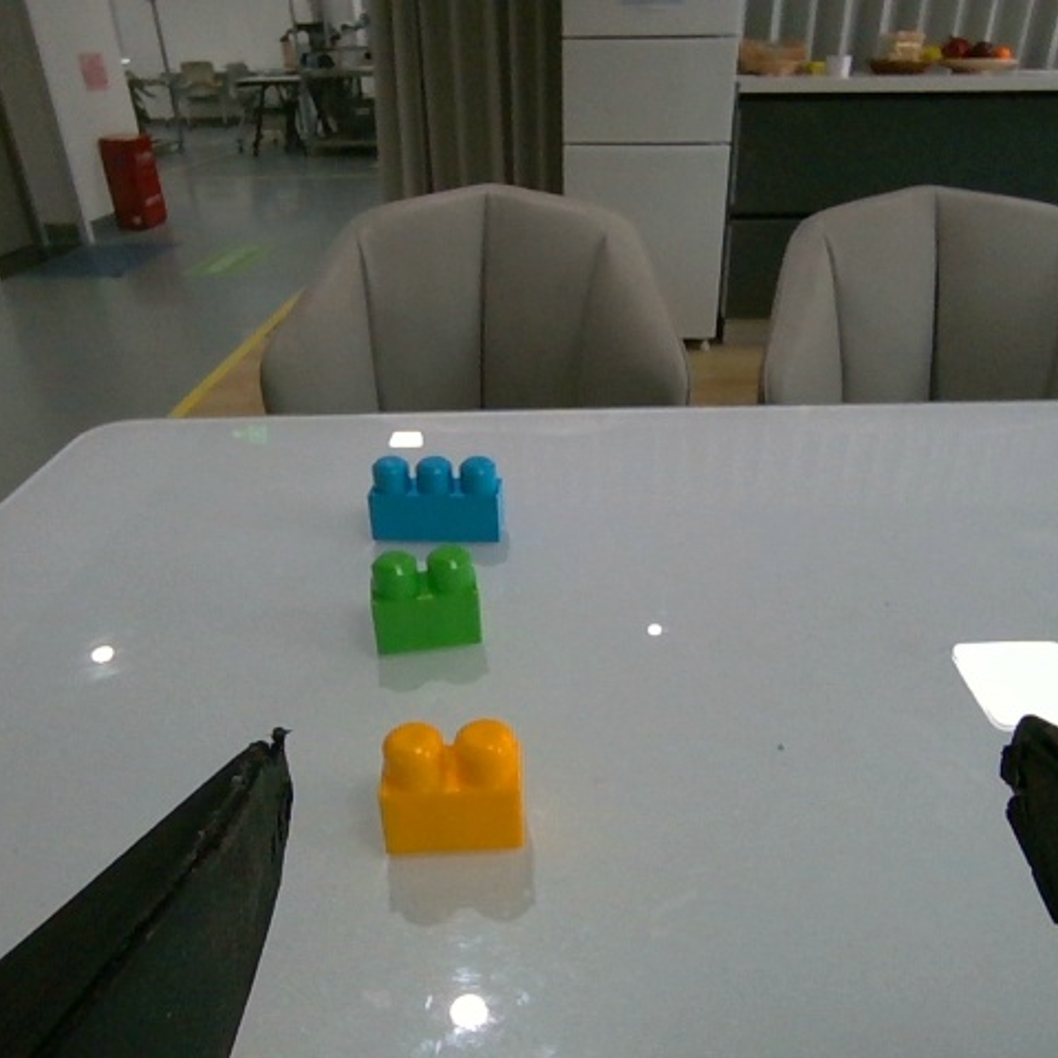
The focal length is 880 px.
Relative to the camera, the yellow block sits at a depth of 15.0 in.
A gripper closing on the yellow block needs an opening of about 2.4 in.
